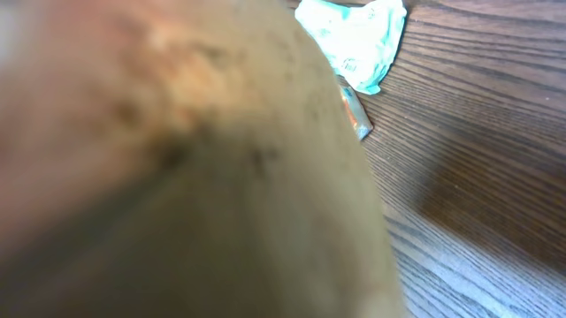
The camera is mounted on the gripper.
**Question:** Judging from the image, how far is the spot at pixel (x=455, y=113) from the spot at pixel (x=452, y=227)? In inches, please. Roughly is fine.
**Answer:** 3 inches

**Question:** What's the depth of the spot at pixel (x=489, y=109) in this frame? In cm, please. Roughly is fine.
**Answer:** 18 centimeters

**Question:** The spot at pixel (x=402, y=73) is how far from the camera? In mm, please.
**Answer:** 236 millimeters

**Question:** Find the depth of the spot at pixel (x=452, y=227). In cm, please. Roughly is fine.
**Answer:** 20 centimeters

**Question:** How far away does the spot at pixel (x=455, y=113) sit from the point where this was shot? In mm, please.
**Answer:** 200 millimeters

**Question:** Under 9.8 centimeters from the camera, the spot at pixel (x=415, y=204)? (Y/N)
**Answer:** N

